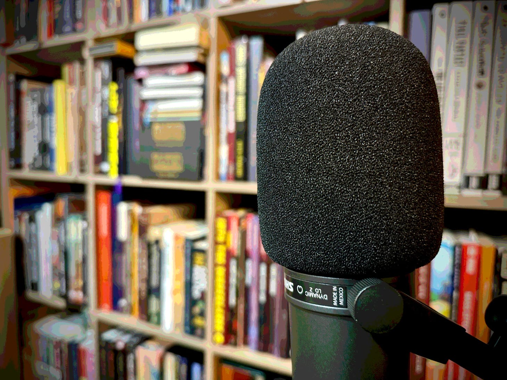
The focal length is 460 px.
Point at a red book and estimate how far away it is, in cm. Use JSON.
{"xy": [231, 115], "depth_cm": 75.8}
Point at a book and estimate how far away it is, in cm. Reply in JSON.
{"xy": [241, 105], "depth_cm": 74.8}
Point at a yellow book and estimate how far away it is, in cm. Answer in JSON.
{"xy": [220, 280], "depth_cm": 77.2}
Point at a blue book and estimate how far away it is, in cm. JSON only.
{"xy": [253, 101], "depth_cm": 73.8}
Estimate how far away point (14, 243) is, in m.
1.040
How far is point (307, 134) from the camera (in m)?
0.400
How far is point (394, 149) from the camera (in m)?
0.388
